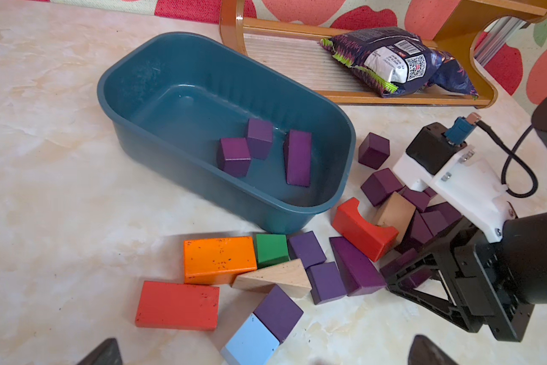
**Question:** If you measured the orange block near (218, 259) with a tape, what would you get along its longest side? Measure in cm.
**Answer:** 5.8 cm

**Question:** checking depth order, the light-blue block near (251, 352) or the tan wedge near (278, 278) nearer the camera?
**Answer:** the light-blue block

**Question:** The red block near (177, 305) — how long is it? Measure in cm.
**Answer:** 5.8 cm

**Question:** Need the closer of the red block near (177, 305) and the green block near (272, 248) to the camera.
**Answer:** the red block

**Question:** How far is the loose purple bricks near (325, 280) to the orange block near (218, 259)? Measure in cm.
**Answer:** 10.3 cm

